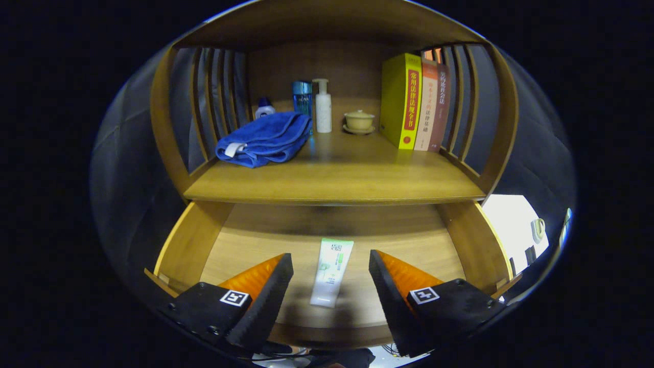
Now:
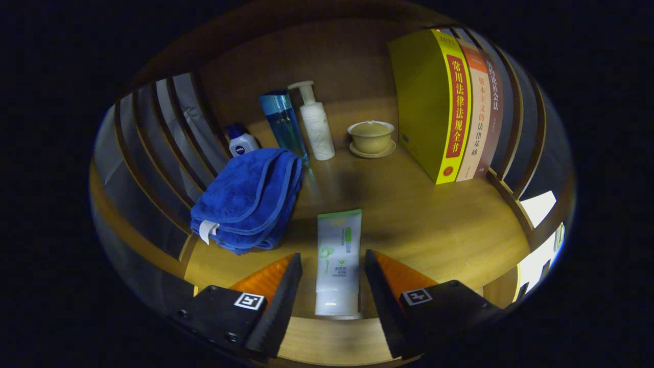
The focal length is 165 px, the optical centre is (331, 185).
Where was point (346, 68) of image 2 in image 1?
[351, 77]
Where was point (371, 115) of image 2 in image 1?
[362, 107]
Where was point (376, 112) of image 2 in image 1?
[366, 107]
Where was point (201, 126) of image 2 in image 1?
[243, 93]
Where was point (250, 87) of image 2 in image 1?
[287, 77]
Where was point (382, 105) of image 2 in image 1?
[369, 103]
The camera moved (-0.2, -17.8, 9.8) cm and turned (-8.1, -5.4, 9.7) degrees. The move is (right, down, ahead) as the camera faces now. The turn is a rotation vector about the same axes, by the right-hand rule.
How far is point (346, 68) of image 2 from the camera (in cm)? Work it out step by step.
Match in image 1: (351, 77)
Lens distortion: too large to triangulate
Depth by eye ≈ 22.8 cm
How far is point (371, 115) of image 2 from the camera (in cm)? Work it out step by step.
Match in image 1: (362, 107)
Lens distortion: too large to triangulate
Depth by eye ≈ 29.7 cm
